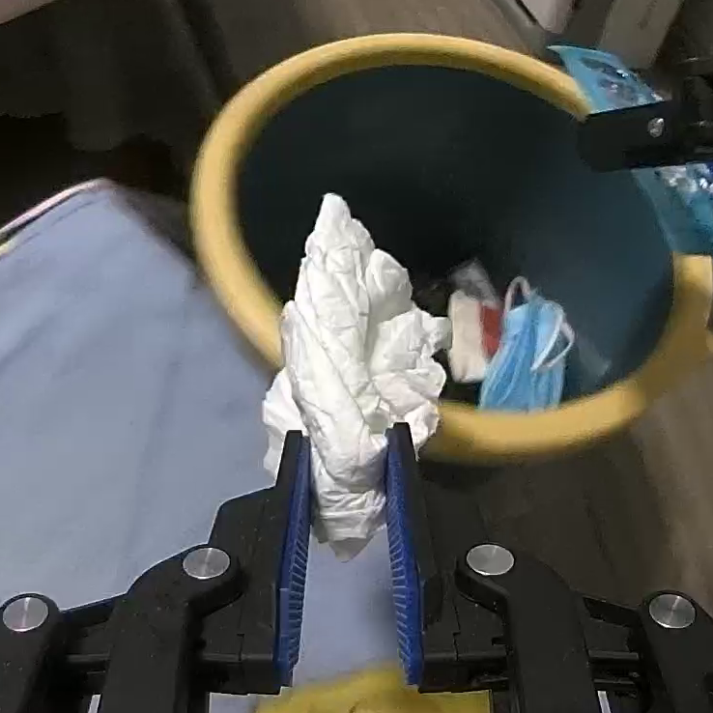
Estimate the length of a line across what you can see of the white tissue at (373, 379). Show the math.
Real size ≈ 3.7 cm
Endpoints: (283, 361), (439, 393)
Size in the image = sqrt((439 - 283)^2 + (393 - 361)^2) = 159 px
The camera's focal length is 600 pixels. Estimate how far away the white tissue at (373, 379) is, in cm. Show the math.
Depth = focal length * real size / size in the image = 600 * 3.7 / 159 = 14.0 cm
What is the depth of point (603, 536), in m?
0.44
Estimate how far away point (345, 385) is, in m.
0.13
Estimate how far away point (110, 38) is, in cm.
39.1
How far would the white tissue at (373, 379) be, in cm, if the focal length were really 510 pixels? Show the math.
Depth = focal length * real size / size in the image = 510 * 3.7 / 159 = 11.9 cm
